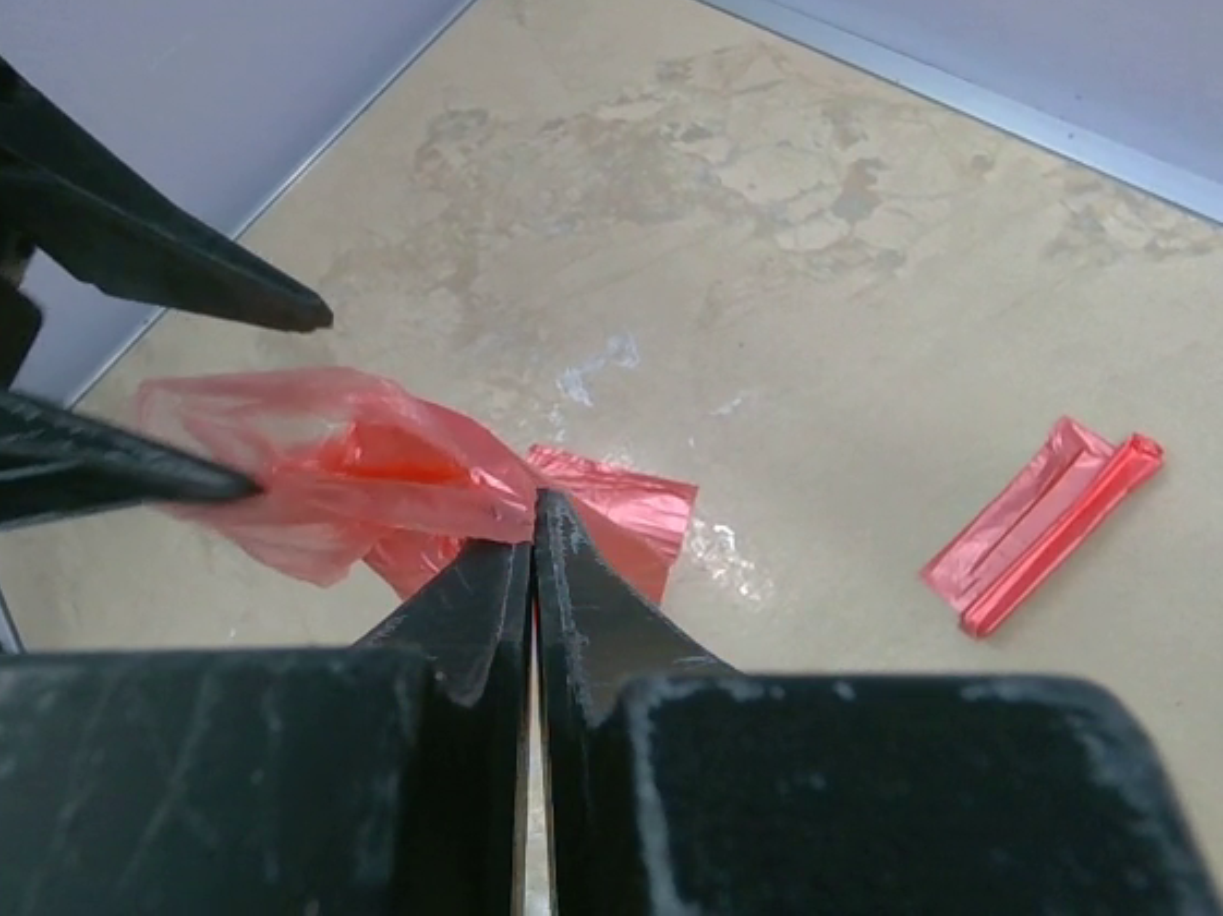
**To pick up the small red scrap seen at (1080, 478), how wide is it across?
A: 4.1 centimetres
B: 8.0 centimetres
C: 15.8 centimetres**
A

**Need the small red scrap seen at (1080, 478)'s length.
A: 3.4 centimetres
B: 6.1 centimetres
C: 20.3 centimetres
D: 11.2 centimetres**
D

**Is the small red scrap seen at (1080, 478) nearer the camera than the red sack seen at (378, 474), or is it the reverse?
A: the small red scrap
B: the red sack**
B

